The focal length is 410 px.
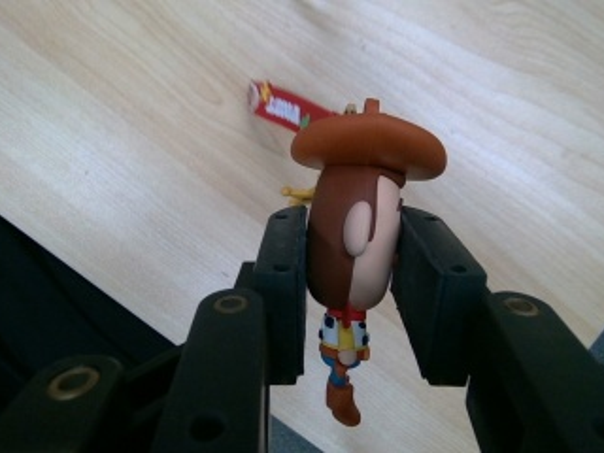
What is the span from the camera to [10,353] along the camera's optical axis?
1.053 feet

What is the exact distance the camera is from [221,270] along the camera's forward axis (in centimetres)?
25.5

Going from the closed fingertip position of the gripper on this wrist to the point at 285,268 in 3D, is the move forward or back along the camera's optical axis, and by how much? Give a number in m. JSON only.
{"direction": "back", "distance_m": 0.033}

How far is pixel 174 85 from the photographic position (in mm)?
249

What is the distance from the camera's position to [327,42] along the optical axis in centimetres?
24.7

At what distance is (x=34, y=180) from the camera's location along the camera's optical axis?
254 mm

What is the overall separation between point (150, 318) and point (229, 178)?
99 millimetres

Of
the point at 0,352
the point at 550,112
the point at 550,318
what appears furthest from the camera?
the point at 0,352

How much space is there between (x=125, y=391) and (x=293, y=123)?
203 millimetres

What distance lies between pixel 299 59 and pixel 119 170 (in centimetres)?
12.8

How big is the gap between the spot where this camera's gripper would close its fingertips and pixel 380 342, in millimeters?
164

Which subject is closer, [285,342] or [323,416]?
[285,342]

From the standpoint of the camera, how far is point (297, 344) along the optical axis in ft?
0.266

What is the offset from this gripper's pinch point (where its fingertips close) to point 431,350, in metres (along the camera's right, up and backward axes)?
(0.012, -0.017, 0.034)

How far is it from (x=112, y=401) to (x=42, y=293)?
30.4 cm

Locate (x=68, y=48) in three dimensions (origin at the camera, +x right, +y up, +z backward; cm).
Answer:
(-13.9, 10.7, -24.9)

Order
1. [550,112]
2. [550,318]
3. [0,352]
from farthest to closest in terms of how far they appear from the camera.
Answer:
[0,352] > [550,112] > [550,318]

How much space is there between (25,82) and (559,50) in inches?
12.80

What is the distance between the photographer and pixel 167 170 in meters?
0.252

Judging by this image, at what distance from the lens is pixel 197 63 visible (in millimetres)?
249

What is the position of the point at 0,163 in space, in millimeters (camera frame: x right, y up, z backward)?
(-182, 38, -254)

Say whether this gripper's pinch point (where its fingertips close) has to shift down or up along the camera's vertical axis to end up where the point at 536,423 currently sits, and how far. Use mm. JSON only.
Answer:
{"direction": "down", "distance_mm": 19}

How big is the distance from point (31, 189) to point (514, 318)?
0.905 feet

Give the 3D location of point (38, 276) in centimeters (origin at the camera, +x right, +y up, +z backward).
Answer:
(-19.4, -3.7, -30.9)

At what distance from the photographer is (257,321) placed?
6.7 centimetres

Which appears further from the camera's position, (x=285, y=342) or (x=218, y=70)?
(x=218, y=70)
